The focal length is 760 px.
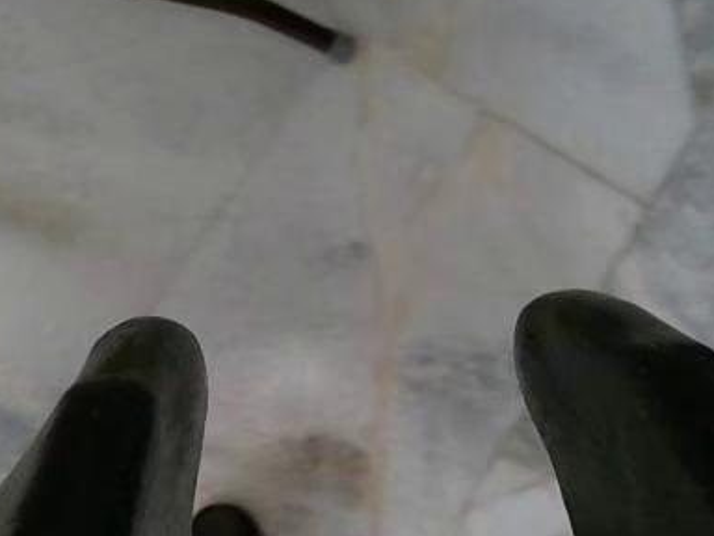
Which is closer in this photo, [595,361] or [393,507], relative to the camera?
[595,361]

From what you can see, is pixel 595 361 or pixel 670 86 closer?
pixel 595 361

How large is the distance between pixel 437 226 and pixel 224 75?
23.1 cm

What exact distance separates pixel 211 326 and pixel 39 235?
0.171m

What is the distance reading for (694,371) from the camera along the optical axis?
0.248 feet

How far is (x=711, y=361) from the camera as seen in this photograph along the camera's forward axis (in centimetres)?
7.8

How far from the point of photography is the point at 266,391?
2.060ft

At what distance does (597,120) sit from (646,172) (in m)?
0.062

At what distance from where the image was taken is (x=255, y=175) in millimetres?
660

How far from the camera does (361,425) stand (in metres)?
0.629

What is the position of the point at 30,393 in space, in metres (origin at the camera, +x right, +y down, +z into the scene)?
(-0.279, 0.107, 0.611)

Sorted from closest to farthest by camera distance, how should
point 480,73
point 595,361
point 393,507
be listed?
1. point 595,361
2. point 393,507
3. point 480,73

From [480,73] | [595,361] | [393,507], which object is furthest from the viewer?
[480,73]

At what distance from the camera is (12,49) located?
66.2cm

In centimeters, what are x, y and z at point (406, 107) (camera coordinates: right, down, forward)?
(4.2, -14.1, 68.4)

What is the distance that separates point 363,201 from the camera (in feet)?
2.180

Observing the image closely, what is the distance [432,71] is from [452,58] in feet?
0.073

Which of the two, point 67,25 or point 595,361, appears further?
point 67,25

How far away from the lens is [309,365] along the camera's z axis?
2.083 ft

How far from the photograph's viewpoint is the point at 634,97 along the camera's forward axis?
2.322ft

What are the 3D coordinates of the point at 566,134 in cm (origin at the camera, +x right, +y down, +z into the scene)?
(18.2, -11.5, 69.4)

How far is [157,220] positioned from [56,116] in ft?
0.433
